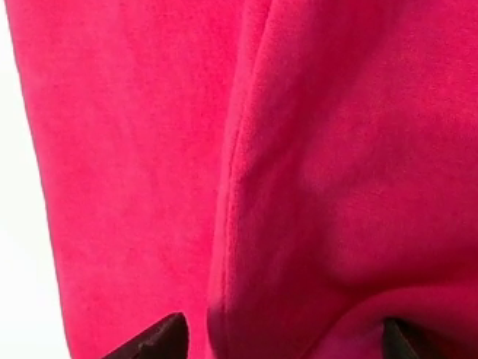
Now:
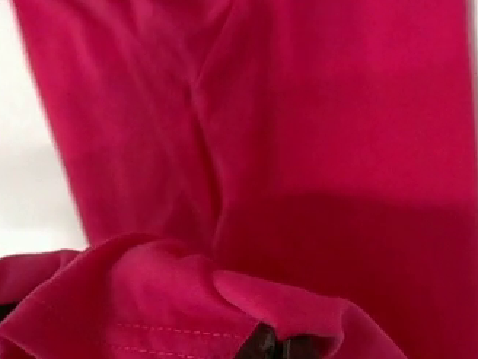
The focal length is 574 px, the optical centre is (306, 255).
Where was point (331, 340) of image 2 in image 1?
moved
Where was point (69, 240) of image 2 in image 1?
out of view
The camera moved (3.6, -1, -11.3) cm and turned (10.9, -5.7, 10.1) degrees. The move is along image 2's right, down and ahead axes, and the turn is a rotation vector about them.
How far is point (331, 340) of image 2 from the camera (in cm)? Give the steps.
Same point in image 1: it moved, so can't triangulate
Depth by eye ≈ 14.3 cm
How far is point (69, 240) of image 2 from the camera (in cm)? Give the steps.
Same point in image 1: out of view, so can't triangulate
Depth by eye ≈ 31.8 cm
